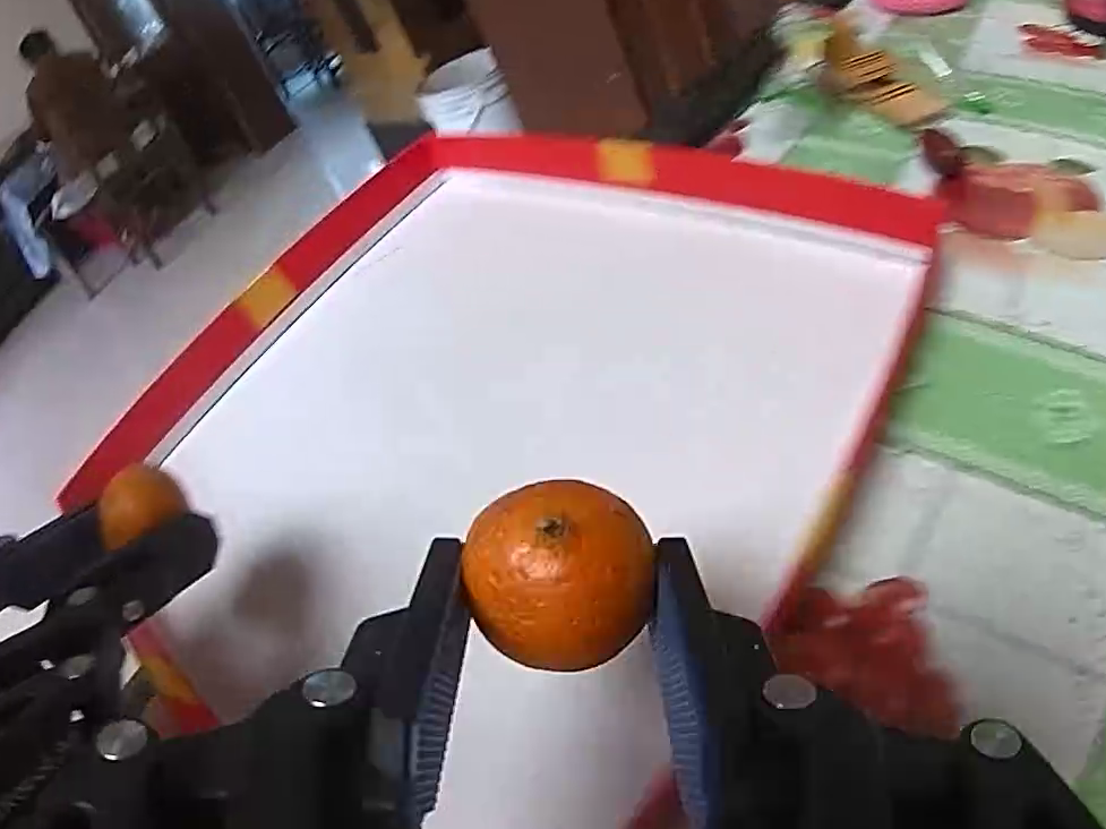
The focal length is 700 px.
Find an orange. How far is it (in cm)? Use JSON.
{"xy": [558, 566], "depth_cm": 10.5}
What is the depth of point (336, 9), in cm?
191.3
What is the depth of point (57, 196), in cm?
242.6
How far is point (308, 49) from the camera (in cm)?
375.9
